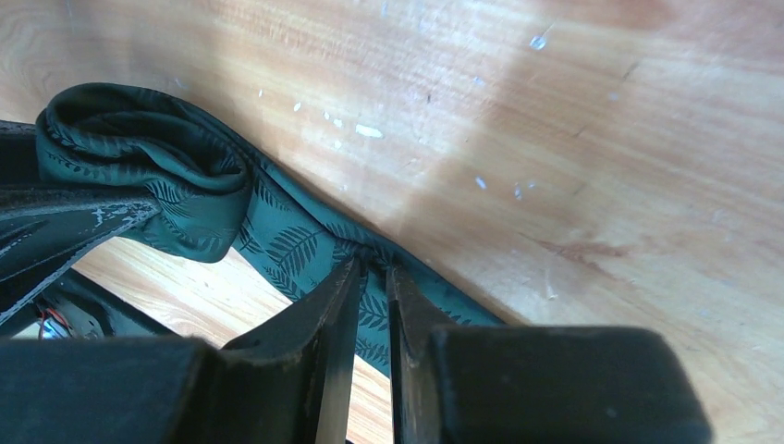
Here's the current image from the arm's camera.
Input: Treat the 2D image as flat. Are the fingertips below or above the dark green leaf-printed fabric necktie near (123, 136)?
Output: Below.
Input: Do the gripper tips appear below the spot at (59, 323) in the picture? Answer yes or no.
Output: No.
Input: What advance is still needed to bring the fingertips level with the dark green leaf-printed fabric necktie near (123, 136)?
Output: 2.0 centimetres.
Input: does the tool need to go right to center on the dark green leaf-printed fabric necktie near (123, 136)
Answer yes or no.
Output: no
